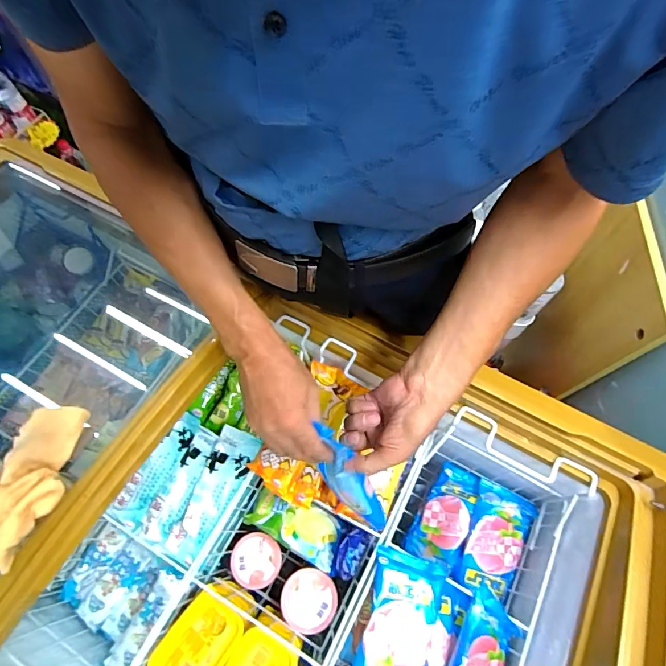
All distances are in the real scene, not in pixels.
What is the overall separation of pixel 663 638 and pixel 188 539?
1.805 ft

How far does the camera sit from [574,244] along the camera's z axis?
35.4 cm

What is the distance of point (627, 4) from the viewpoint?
172 millimetres

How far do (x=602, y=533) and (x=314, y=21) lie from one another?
2.010 ft

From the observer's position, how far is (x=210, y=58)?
0.21 metres

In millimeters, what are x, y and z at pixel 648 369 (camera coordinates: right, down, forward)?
(637, 73, 829)

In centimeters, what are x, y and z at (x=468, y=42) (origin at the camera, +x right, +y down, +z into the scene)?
(6.0, -12.9, 18.2)

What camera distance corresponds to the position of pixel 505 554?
2.137ft

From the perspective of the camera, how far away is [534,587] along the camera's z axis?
23.70 inches

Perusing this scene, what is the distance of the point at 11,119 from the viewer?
1181 mm

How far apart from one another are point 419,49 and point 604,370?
2.405 feet

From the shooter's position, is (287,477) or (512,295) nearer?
(512,295)

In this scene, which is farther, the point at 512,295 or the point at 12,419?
the point at 12,419

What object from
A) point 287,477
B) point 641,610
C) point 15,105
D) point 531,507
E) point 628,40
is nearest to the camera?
point 628,40

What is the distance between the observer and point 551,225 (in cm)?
35.2

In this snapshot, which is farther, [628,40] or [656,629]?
[656,629]

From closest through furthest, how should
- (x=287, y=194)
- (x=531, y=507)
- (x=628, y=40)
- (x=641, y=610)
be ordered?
(x=628, y=40)
(x=287, y=194)
(x=641, y=610)
(x=531, y=507)

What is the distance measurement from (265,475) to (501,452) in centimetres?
32.9

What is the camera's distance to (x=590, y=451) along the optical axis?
0.53 metres

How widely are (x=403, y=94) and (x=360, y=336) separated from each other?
407 mm

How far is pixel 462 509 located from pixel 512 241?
0.50 m

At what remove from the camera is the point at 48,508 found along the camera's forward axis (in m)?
0.42

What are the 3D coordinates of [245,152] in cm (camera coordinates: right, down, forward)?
(-5.9, -12.2, 27.7)
